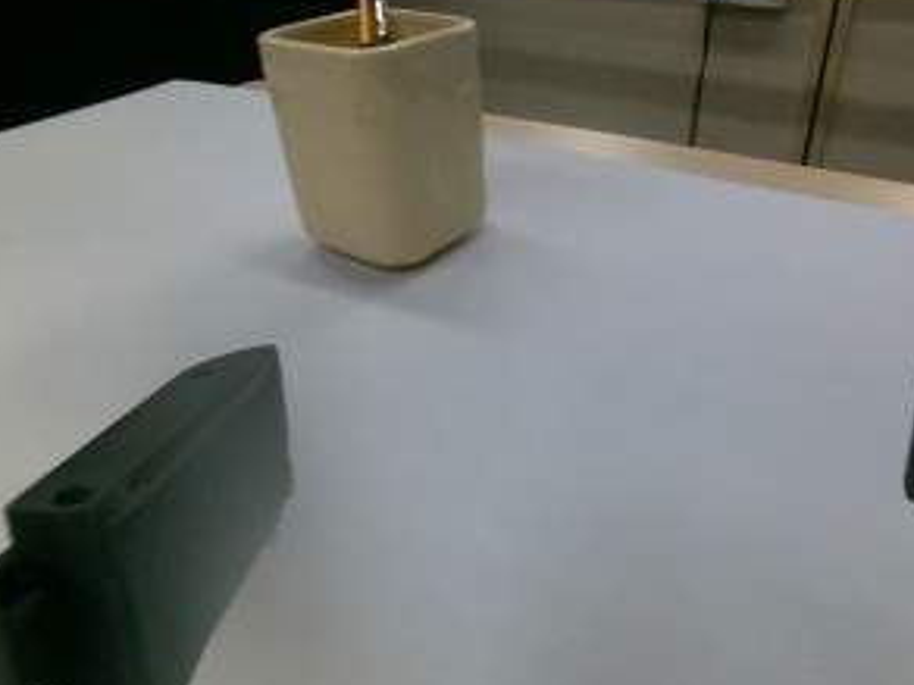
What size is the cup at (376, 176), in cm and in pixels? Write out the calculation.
True size ≈ 10.5 cm
Opposite edges: (369, 49), (382, 267)
Size in pixels = √((382 − 369)² + (267 − 49)²) = 218 px
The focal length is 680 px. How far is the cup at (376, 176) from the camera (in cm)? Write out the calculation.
Distance = focal length × true size ÷ size in pixels = 680 × 10.5 ÷ 218 = 32.8 cm
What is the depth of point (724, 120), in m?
1.509
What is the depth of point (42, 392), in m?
0.278
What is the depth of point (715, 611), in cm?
19.2
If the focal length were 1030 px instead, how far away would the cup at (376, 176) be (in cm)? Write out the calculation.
Distance = focal length × true size ÷ size in pixels = 1030 × 10.5 ÷ 218 = 49.6 cm
